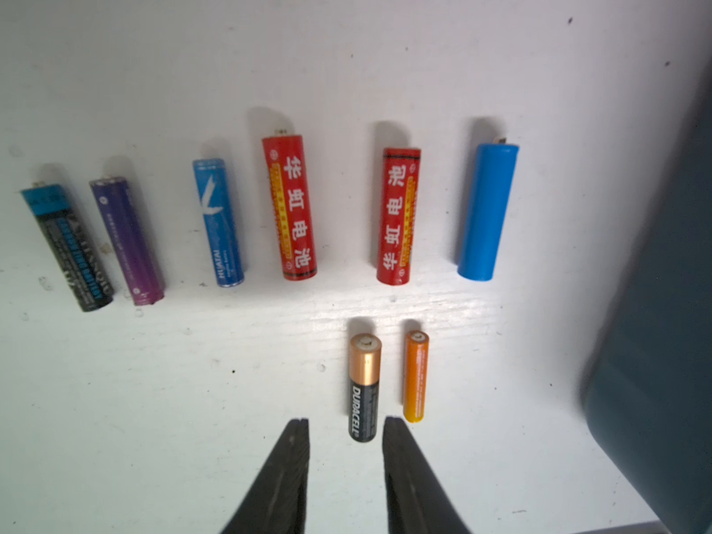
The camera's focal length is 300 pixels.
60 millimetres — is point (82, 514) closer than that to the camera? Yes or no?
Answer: No
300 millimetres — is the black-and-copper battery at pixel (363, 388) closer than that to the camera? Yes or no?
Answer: Yes
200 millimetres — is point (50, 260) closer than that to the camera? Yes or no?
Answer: Yes
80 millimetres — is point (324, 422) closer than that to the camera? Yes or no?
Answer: No
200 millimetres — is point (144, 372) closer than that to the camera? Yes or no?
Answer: Yes
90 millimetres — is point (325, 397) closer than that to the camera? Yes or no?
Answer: No
